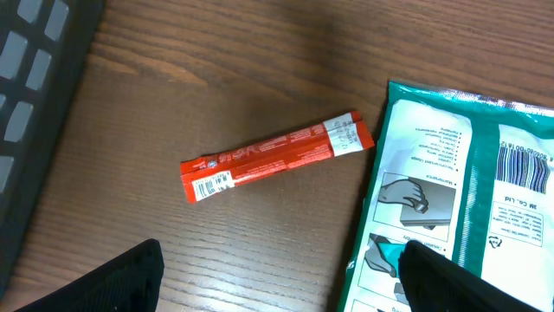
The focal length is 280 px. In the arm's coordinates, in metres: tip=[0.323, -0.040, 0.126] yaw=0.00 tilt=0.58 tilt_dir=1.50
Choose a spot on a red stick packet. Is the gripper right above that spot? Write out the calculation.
Red stick packet: at (220, 172)
Where the gripper would land: (268, 217)
Offset right in the image ≈ -0.040 m
Offset up in the image ≈ 0.036 m
Image right, in the arm's axes = (cos(yaw), sin(yaw)) = (cos(0.00), sin(0.00)) = (1.000, 0.000)
Image up, in the arm's axes = (-sin(yaw), cos(yaw)) = (0.000, 1.000)
Move = offset right * image right + offset up * image up = -0.040 * (1.000, 0.000) + 0.036 * (0.000, 1.000) = (-0.040, 0.036) m
Goal = tip + move = (0.323, -0.040) + (-0.040, 0.036) = (0.283, -0.004) m
Distance to move = sqrt((-0.040)^2 + 0.036^2) = 0.054 m
Lined up (within 0.02 m)? 0.054 >= 0.02, so no
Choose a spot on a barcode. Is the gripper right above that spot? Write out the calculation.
Barcode: at (522, 169)
Where the gripper would land: (268, 217)
Offset right in the image ≈ 0.183 m
Offset up in the image ≈ 0.039 m
Image right, in the arm's axes = (cos(yaw), sin(yaw)) = (cos(0.00), sin(0.00)) = (1.000, 0.000)
Image up, in the arm's axes = (-sin(yaw), cos(yaw)) = (0.000, 1.000)
Move = offset right * image right + offset up * image up = 0.183 * (1.000, 0.000) + 0.039 * (0.000, 1.000) = (0.183, 0.039) m
Goal = tip + move = (0.323, -0.040) + (0.183, 0.039) = (0.506, -0.001) m
Distance to move = sqrt(0.183^2 + 0.039^2) = 0.187 m
Lined up (within 0.02 m)? 0.187 >= 0.02, so no
